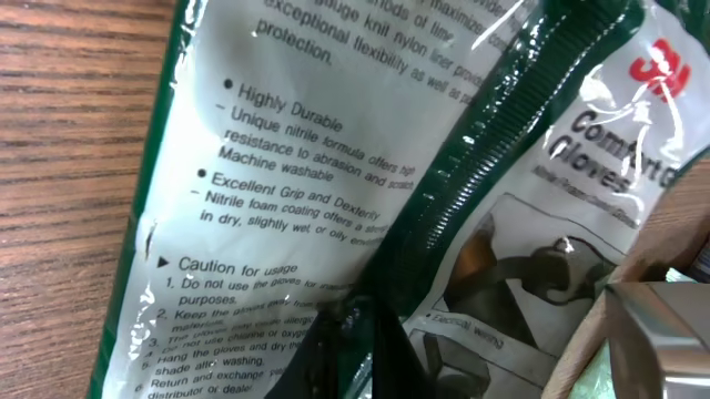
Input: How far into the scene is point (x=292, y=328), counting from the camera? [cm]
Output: around 9.8 cm
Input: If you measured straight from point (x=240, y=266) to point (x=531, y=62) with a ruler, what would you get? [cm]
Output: around 8.7 cm
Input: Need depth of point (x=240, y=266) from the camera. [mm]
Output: around 83 mm
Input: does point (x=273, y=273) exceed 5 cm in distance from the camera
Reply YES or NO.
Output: YES
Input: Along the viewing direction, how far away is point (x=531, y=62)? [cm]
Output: around 9.0 cm
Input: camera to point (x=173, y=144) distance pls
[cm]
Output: around 6.8 cm
